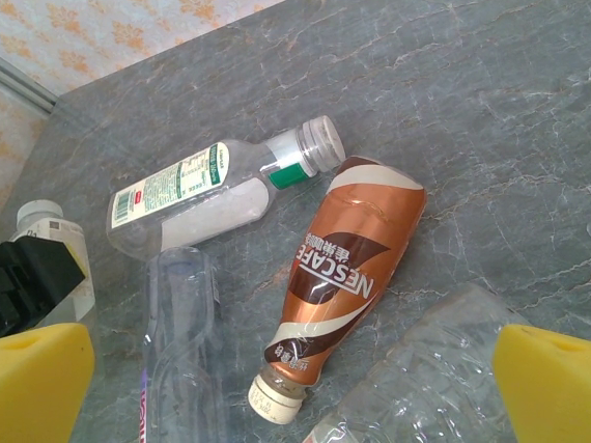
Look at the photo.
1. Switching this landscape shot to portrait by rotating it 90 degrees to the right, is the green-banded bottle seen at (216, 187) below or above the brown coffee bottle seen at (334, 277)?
above
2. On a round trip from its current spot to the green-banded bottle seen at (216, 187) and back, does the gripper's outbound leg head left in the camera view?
yes
